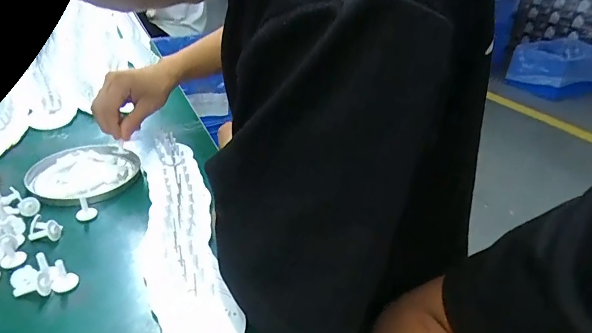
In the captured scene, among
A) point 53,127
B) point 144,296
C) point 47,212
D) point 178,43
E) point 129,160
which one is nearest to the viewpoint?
point 144,296

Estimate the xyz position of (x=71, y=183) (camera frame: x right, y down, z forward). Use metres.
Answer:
(-0.273, 0.020, 0.481)

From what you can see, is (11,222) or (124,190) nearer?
(11,222)

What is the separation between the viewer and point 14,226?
1.281 ft

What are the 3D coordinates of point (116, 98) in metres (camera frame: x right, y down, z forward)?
(-0.218, -0.083, 0.477)

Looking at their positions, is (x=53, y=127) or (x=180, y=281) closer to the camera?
(x=180, y=281)

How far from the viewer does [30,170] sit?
0.487m

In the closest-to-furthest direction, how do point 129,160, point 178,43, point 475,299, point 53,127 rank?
point 475,299, point 129,160, point 53,127, point 178,43

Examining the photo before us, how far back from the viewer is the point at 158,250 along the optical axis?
36.3 cm

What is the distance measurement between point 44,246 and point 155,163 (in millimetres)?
161

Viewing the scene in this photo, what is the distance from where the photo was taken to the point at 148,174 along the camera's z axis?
0.502 metres

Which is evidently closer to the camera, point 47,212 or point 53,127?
point 47,212

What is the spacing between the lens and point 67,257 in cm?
37.6

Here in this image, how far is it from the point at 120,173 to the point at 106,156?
50 mm

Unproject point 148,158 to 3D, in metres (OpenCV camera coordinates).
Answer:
(-0.196, -0.010, 0.522)

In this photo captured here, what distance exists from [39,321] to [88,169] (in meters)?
0.235

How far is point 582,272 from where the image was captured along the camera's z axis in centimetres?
21.7

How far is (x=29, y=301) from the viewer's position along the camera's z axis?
331 mm

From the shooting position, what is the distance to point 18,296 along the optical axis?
33.3 centimetres

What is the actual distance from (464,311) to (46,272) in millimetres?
338

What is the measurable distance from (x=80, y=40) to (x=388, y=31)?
37.85 inches

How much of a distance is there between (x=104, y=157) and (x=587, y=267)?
0.526 m

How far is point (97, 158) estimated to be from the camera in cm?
52.9
